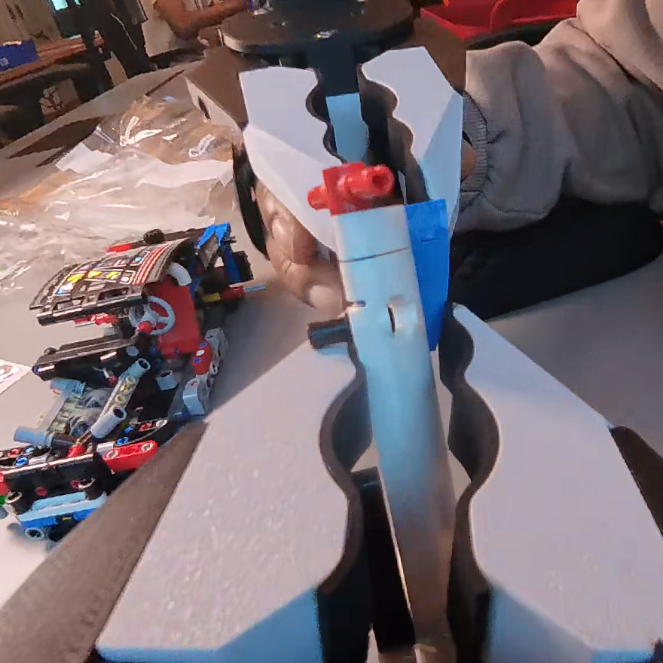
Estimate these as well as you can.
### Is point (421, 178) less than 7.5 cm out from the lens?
No.

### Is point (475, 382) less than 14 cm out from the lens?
Yes.

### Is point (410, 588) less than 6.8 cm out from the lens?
No.

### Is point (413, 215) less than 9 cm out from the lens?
No.

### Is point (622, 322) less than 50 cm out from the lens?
Yes.

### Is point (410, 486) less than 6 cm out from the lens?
No.

